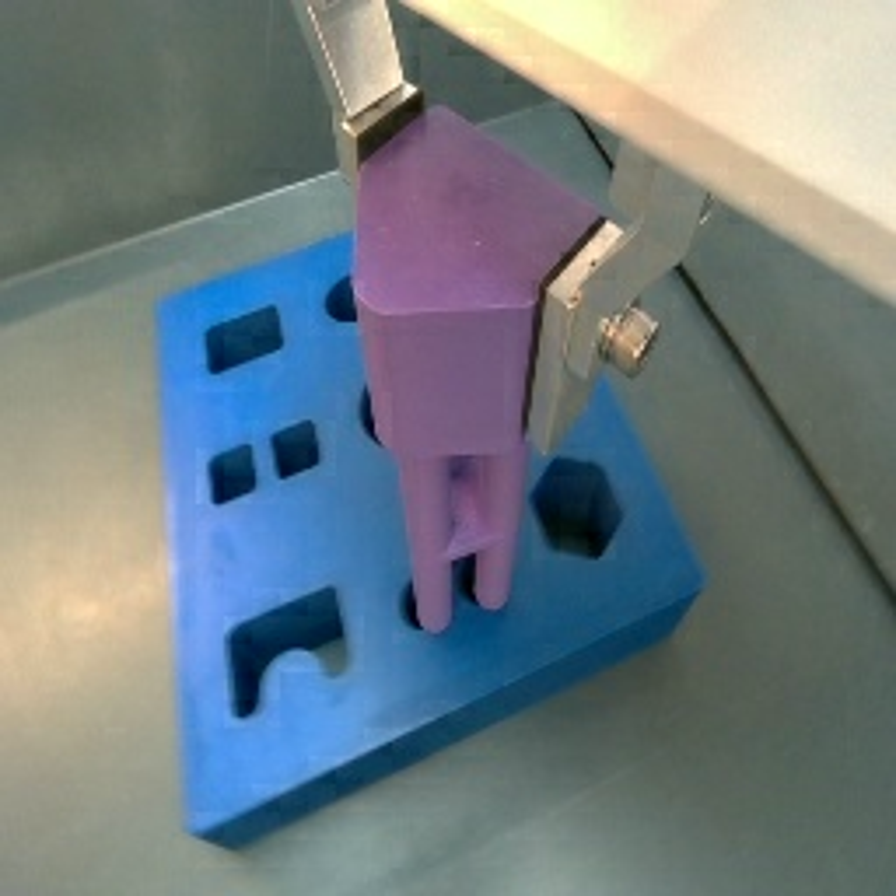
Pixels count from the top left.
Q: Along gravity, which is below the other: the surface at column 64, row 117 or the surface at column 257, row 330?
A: The surface at column 257, row 330
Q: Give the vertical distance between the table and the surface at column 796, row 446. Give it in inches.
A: ~0.0 inches
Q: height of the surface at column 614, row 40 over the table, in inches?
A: ~9.4 inches
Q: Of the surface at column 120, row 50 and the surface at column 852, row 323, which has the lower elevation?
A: The surface at column 852, row 323
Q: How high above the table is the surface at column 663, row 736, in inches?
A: ~0.0 inches
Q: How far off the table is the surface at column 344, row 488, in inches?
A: ~2.0 inches
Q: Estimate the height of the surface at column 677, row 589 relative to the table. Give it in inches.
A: ~2.0 inches
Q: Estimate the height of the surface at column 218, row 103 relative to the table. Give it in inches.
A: ~2.2 inches
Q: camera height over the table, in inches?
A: ~10.9 inches
